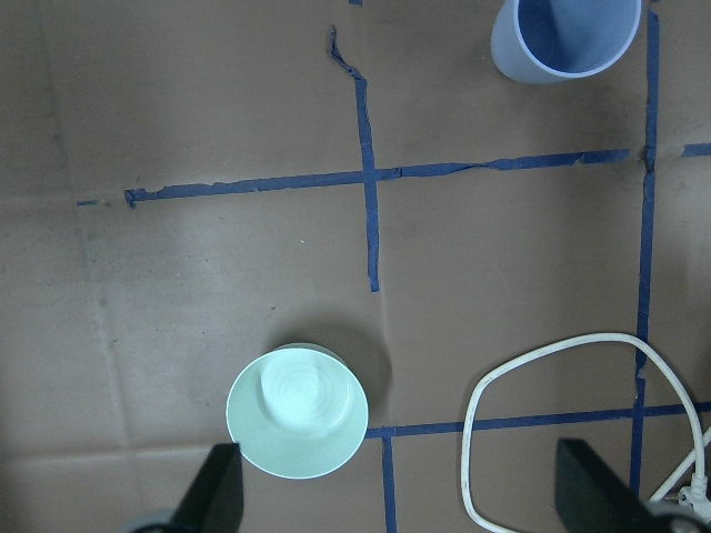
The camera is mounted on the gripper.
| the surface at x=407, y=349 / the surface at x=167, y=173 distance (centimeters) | 25.7 |
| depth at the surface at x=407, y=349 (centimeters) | 46.4 |
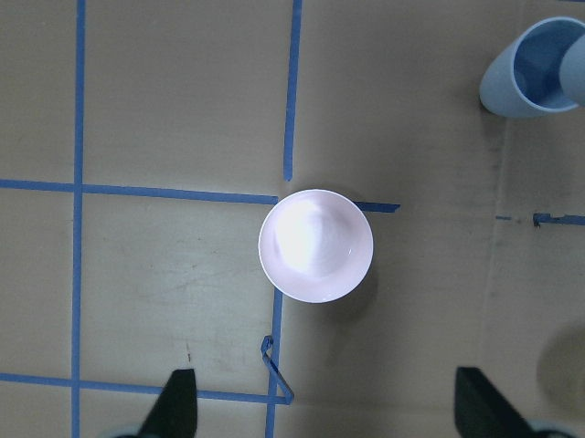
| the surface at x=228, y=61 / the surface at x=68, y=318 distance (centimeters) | 35.4 |
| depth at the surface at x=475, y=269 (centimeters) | 47.9 |
